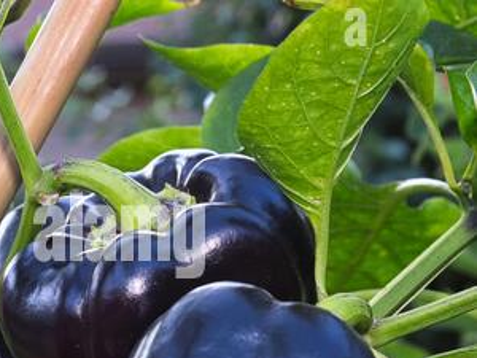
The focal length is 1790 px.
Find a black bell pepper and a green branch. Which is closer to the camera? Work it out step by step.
Black bell pepper: pixel (129, 296), depth ≈ 45.5 cm
Green branch: pixel (434, 139), depth ≈ 54.3 cm
Comparison: 45.5 < 54.3
Answer: black bell pepper
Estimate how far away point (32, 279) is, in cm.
47.7
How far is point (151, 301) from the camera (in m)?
0.454
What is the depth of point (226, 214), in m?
0.466
